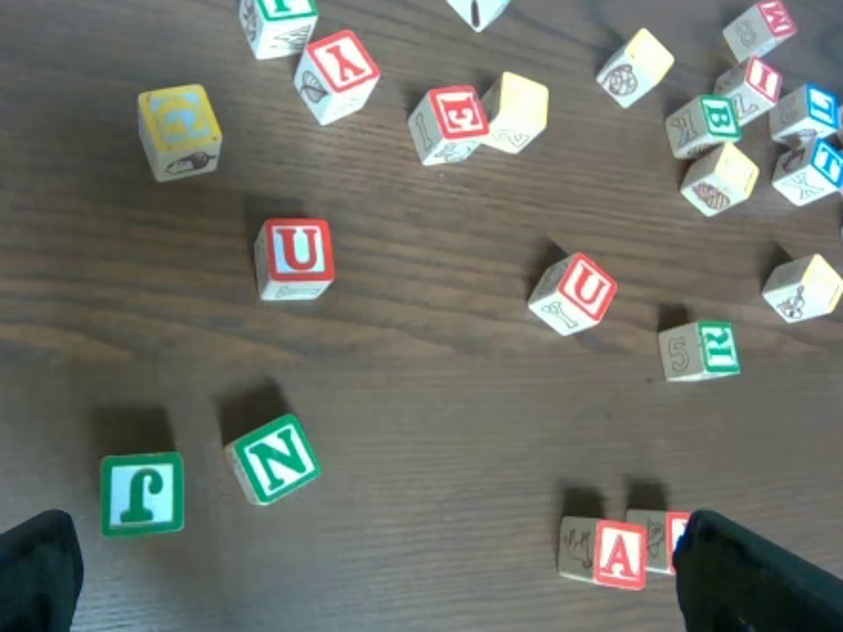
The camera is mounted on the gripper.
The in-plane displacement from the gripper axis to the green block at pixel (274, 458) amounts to 4.0 centimeters left and 8.8 centimeters down.
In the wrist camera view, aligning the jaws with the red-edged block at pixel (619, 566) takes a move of 12.1 centimeters right and 16.4 centimeters down.
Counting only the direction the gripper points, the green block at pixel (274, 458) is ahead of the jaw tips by 13.6 centimeters.
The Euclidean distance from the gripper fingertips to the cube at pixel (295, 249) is 20.1 centimeters.
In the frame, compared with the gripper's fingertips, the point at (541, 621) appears lower.
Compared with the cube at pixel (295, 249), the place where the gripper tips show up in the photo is lower.
